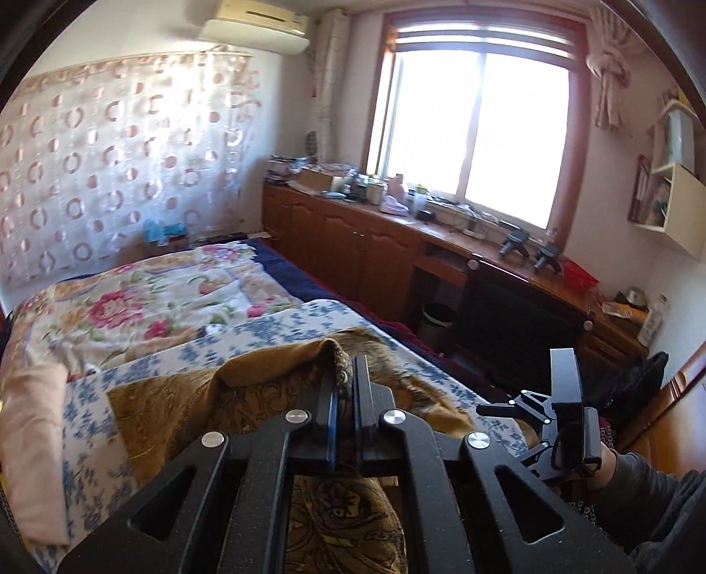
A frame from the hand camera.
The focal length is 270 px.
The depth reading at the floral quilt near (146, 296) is 0.89 m.
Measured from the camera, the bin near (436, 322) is 1.45 m away.
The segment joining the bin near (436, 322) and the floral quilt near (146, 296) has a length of 1.43 m.
